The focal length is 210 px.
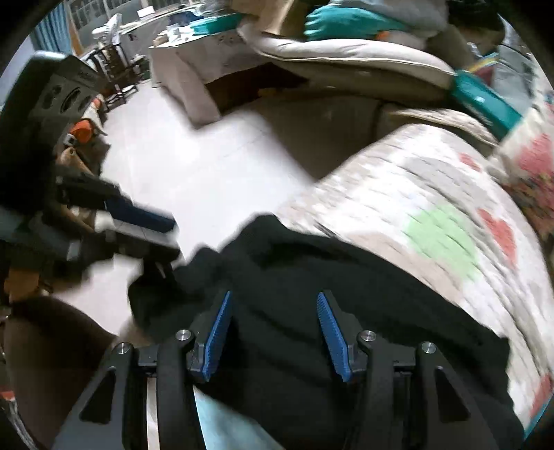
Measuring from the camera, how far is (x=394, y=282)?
14.4cm

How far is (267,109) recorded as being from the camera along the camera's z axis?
0.901m

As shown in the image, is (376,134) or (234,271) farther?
(376,134)

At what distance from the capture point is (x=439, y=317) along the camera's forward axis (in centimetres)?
12.3

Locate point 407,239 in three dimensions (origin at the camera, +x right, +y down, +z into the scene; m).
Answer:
(0.123, 0.001, 0.170)

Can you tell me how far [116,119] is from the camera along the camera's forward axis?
1.208 metres

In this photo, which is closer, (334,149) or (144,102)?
(334,149)

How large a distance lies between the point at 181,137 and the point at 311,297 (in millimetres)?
1008

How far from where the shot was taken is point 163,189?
2.327 feet

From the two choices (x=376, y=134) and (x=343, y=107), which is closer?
(x=376, y=134)

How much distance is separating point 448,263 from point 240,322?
0.638 ft

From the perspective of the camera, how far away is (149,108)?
1.177 meters

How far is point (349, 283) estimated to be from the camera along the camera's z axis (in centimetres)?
15.2

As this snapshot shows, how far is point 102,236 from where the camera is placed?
0.085 metres

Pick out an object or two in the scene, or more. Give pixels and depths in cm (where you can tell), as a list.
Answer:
- pants [346,294]: 14.8 cm
- cluttered lounger [346,55]

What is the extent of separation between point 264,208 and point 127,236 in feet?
1.762

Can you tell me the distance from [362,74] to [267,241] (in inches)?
14.89

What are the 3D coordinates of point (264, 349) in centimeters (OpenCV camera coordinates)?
(-0.6, 7.4, 12.9)
